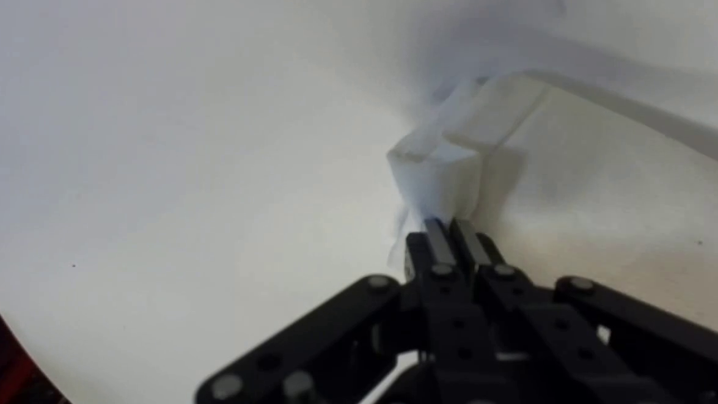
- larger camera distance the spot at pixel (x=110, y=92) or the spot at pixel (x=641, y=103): the spot at pixel (x=110, y=92)
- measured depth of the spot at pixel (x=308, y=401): 0.085 m
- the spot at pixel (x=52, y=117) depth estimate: 0.236 m
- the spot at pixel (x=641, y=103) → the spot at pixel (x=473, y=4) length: 0.081 m
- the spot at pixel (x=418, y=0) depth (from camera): 0.173 m
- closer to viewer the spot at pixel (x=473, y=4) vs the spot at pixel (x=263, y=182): the spot at pixel (x=473, y=4)
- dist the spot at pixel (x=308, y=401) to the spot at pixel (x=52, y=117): 0.229 m
